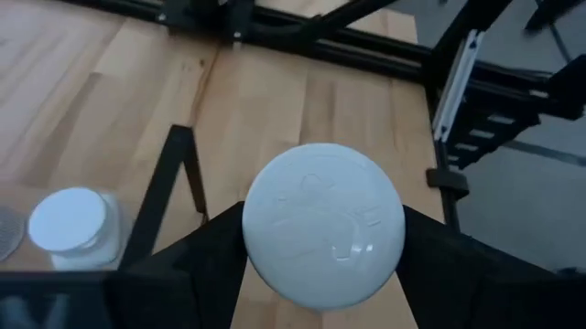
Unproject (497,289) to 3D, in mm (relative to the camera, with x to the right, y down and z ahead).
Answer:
(39, 24, 57)

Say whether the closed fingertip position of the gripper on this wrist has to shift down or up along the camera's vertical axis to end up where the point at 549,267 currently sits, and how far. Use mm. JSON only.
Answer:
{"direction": "down", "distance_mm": 434}

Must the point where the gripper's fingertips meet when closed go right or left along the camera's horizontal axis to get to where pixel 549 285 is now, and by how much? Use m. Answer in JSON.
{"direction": "right", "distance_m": 0.031}

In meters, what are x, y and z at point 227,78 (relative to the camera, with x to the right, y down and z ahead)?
(-0.095, -0.126, 0.417)

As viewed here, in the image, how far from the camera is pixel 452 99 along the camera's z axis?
427 mm

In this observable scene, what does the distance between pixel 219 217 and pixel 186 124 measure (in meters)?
0.308

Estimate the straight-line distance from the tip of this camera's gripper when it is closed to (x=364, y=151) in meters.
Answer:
0.305

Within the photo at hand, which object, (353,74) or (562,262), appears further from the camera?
(562,262)

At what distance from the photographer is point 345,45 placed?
0.489m

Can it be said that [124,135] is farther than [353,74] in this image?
No

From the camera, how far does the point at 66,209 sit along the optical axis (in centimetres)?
17.4

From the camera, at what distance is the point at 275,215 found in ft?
0.287

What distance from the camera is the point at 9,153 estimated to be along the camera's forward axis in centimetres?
31.0

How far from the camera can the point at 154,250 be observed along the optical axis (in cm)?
12.4

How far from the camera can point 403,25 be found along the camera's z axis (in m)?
0.564

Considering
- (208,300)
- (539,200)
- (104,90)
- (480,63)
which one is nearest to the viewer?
(208,300)

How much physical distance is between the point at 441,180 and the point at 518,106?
24.5 centimetres

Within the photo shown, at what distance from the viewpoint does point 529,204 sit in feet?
4.872

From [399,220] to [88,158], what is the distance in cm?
35.1

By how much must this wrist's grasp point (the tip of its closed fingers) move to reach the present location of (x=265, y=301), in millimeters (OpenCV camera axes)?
(-39, 112, 179)

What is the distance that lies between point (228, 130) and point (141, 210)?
25.5cm

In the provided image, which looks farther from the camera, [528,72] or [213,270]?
[528,72]

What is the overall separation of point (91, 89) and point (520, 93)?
25.58 inches

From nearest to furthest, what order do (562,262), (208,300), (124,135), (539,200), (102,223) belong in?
(208,300), (102,223), (124,135), (562,262), (539,200)

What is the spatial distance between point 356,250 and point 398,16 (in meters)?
0.616

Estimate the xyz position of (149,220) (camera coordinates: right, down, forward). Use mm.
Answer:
(-63, 23, 128)

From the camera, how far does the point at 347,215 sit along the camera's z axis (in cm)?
8.7
